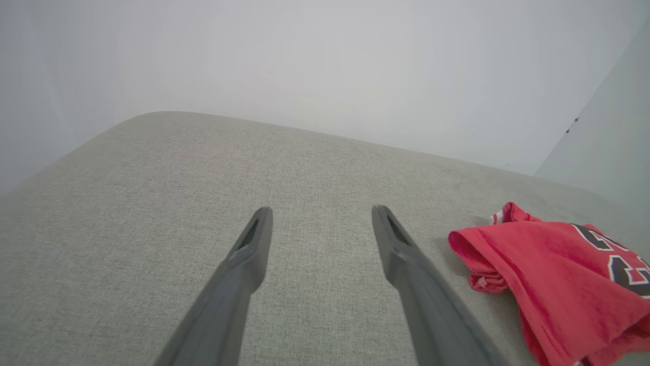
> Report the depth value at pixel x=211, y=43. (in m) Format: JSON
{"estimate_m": 0.524}
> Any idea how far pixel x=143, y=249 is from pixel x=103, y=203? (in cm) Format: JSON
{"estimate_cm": 8.4}
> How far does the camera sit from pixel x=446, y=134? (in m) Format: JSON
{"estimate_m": 0.665}
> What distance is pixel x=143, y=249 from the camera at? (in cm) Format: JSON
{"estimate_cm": 20.6}
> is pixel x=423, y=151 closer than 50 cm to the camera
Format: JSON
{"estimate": false}
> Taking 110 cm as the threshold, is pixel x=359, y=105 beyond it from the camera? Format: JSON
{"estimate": false}
